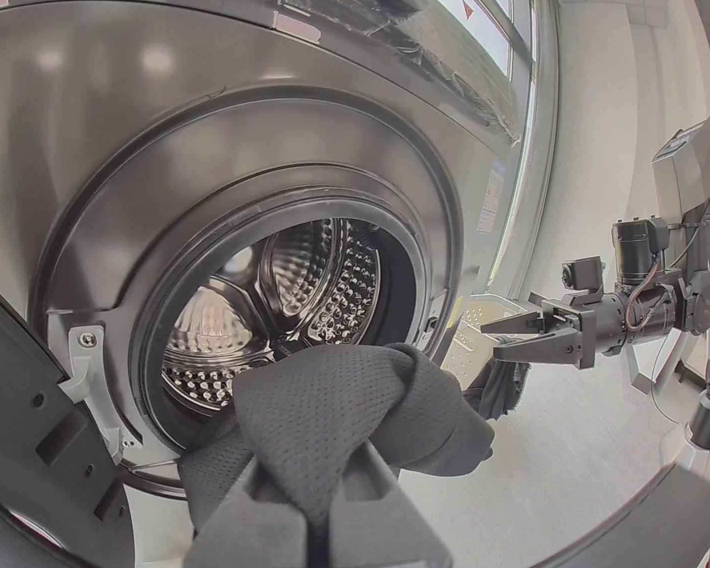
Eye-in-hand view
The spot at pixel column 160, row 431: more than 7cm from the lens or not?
Yes

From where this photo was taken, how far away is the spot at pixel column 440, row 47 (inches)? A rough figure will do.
7in

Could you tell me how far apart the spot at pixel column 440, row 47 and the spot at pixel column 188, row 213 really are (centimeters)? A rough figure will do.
25cm

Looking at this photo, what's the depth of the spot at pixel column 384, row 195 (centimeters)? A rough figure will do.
22cm

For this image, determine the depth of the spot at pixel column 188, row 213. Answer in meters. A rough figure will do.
0.13m

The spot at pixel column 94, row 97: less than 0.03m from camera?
No

